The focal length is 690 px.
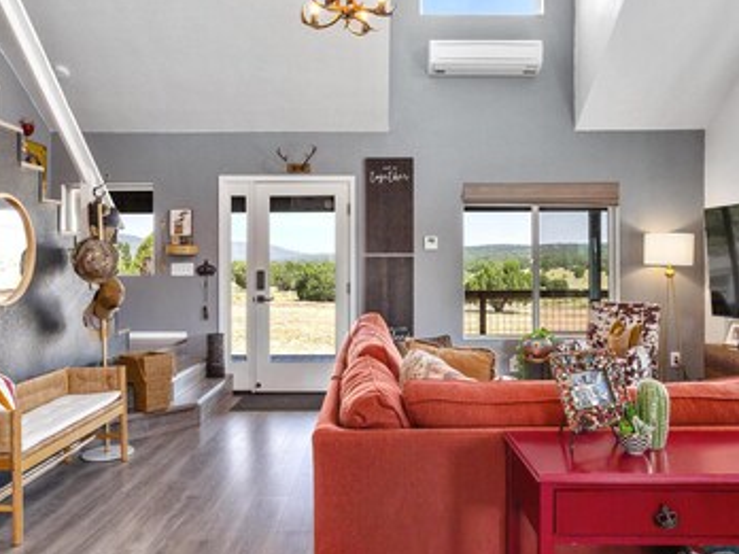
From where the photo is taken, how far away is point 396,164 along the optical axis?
22.2ft

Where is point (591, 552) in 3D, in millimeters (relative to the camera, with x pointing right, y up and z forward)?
(649, -807, 2029)

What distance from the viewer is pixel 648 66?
19.4 ft

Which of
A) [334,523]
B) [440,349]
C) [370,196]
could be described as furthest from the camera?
[370,196]

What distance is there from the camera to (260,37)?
19.5ft

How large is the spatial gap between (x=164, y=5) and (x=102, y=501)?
4.00 m

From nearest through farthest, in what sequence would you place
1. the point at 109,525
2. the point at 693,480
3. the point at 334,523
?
the point at 693,480, the point at 334,523, the point at 109,525

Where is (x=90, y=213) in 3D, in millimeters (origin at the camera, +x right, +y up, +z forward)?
(-1892, 432, 4685)

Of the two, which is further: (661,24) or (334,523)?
(661,24)

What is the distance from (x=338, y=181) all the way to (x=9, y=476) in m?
4.06

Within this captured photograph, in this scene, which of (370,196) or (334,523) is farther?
(370,196)

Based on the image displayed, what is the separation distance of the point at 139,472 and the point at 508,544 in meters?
2.82

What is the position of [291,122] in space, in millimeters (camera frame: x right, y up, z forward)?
(-756, 1510, 6729)

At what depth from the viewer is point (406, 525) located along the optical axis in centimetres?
205

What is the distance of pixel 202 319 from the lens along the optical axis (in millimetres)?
6835

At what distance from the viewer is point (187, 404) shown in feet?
18.1

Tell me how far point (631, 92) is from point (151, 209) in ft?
15.4

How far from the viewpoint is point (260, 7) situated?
5740mm

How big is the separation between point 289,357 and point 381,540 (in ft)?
16.1

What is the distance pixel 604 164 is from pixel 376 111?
2.29 meters

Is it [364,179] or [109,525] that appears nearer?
[109,525]

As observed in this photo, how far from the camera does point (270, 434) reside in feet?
17.1

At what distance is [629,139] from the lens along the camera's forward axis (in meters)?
6.77
